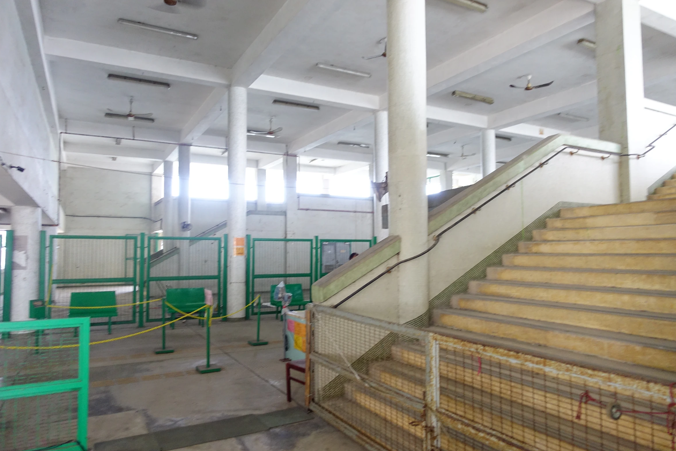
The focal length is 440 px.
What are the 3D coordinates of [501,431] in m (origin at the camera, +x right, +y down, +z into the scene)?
(1.15, 1.45, 3.10)

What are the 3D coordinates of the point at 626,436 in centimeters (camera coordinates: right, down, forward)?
(186, 137, 284)

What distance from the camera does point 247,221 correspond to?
18.2m

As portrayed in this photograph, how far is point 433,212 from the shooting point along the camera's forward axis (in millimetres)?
5757

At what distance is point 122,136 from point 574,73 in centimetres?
1565

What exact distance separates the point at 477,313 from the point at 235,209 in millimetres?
8098

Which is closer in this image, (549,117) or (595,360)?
(595,360)

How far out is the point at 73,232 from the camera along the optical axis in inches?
874

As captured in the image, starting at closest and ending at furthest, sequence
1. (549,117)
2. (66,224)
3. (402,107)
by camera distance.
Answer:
(402,107) → (549,117) → (66,224)

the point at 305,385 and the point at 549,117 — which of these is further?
the point at 549,117

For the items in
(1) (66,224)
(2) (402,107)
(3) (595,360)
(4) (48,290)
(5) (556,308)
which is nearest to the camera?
(3) (595,360)

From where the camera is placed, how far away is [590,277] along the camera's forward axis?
4516 millimetres

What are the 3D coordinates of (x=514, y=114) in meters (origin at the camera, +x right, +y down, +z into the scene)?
(6.14, -3.88, 15.36)

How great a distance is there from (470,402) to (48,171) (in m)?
13.2

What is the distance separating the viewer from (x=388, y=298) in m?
5.39

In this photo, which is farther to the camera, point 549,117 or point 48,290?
point 549,117

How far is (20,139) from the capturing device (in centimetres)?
686

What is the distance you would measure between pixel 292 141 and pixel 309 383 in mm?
15786

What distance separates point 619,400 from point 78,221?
24.6 m

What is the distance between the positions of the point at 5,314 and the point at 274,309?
615 cm

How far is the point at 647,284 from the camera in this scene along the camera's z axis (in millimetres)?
4078

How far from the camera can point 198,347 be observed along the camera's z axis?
8.20 metres

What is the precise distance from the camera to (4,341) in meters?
8.38
